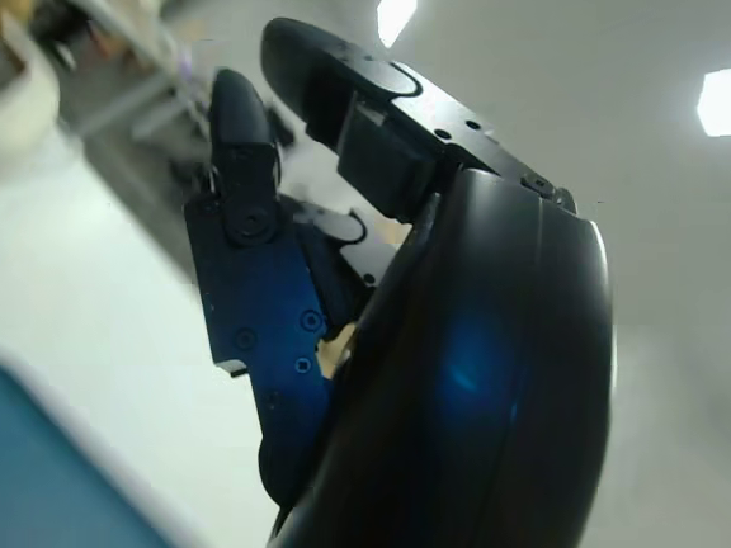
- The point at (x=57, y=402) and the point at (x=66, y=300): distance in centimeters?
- About 11.6 cm.
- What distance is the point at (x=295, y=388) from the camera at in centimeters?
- About 7.4 cm.
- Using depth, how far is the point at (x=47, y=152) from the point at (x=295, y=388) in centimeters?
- About 58.6 cm.
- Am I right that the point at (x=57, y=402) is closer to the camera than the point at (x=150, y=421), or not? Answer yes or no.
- Yes.
